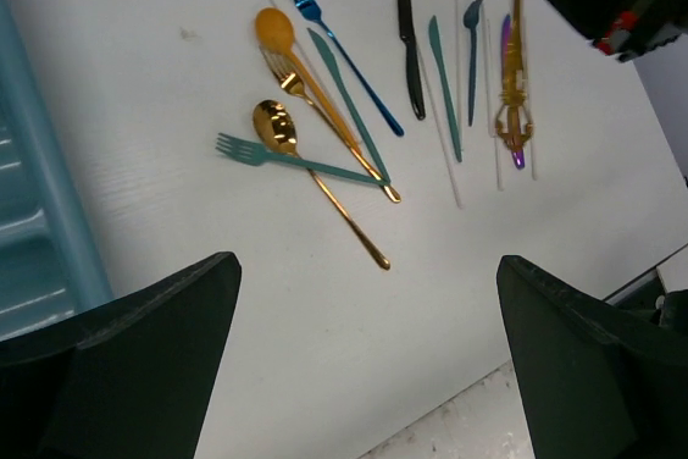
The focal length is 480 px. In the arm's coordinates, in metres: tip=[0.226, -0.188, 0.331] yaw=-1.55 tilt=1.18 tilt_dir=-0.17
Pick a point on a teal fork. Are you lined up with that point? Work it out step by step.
Teal fork: at (262, 150)
Where the gripper would land, going straight down: (231, 308)
Gap right in the image ≈ 0.014 m
Gap up in the image ≈ 0.151 m
Image right, in the arm's axes = (cos(yaw), sin(yaw)) = (cos(-1.55), sin(-1.55)) = (0.021, -1.000)
Image up, in the arm's axes = (-sin(yaw), cos(yaw)) = (1.000, 0.021)
Move = gap right · image right + gap up · image up = 0.014 · (0.021, -1.000) + 0.151 · (1.000, 0.021) = (0.151, -0.011) m
New position = tip + move = (0.226, -0.188) + (0.151, -0.011) = (0.377, -0.199) m
Distance to move = √(0.151² + (-0.011)²) = 0.151 m
Lined up (within 0.02 m)? 0.151 ≥ 0.02, so no
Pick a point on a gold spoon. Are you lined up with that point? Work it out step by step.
Gold spoon: at (278, 128)
Where the gripper would land, going straight down: (231, 308)
Gap right in the image ≈ 0.026 m
Gap up in the image ≈ 0.170 m
Image right, in the arm's axes = (cos(yaw), sin(yaw)) = (cos(-1.55), sin(-1.55)) = (0.021, -1.000)
Image up, in the arm's axes = (-sin(yaw), cos(yaw)) = (1.000, 0.021)
Move = gap right · image right + gap up · image up = 0.026 · (0.021, -1.000) + 0.170 · (1.000, 0.021) = (0.171, -0.022) m
New position = tip + move = (0.226, -0.188) + (0.171, -0.022) = (0.397, -0.210) m
Distance to move = √(0.171² + (-0.022)²) = 0.172 m
Lined up (within 0.02 m)? 0.172 ≥ 0.02, so no
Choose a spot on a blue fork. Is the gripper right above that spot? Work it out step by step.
Blue fork: at (336, 37)
Where the gripper would land, going straight down: (231, 308)
Gap right in the image ≈ 0.083 m
Gap up in the image ≈ 0.295 m
Image right, in the arm's axes = (cos(yaw), sin(yaw)) = (cos(-1.55), sin(-1.55)) = (0.021, -1.000)
Image up, in the arm's axes = (-sin(yaw), cos(yaw)) = (1.000, 0.021)
Move = gap right · image right + gap up · image up = 0.083 · (0.021, -1.000) + 0.295 · (1.000, 0.021) = (0.297, -0.077) m
New position = tip + move = (0.226, -0.188) + (0.297, -0.077) = (0.523, -0.265) m
Distance to move = √(0.297² + (-0.077)²) = 0.307 m
Lined up (within 0.02 m)? 0.307 ≥ 0.02, so no
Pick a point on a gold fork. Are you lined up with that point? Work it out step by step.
Gold fork: at (294, 86)
Where the gripper would land, going straight down: (231, 308)
Gap right in the image ≈ 0.041 m
Gap up in the image ≈ 0.226 m
Image right, in the arm's axes = (cos(yaw), sin(yaw)) = (cos(-1.55), sin(-1.55)) = (0.021, -1.000)
Image up, in the arm's axes = (-sin(yaw), cos(yaw)) = (1.000, 0.021)
Move = gap right · image right + gap up · image up = 0.041 · (0.021, -1.000) + 0.226 · (1.000, 0.021) = (0.227, -0.036) m
New position = tip + move = (0.226, -0.188) + (0.227, -0.036) = (0.453, -0.224) m
Distance to move = √(0.227² + (-0.036)²) = 0.230 m
Lined up (within 0.02 m)? 0.230 ≥ 0.02, so no
